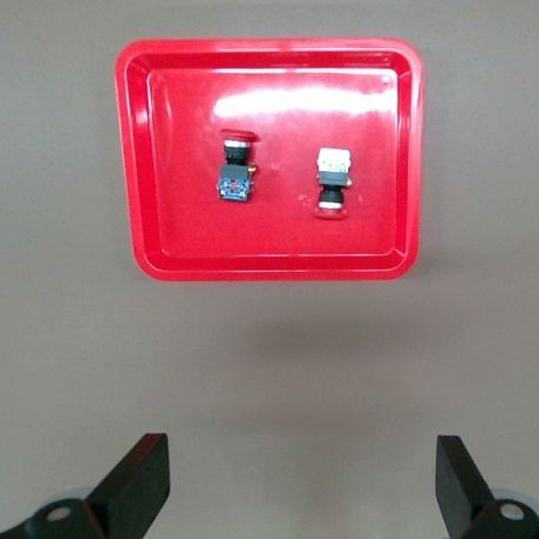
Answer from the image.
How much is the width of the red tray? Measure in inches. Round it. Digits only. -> 13
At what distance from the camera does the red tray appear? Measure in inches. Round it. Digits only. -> 22
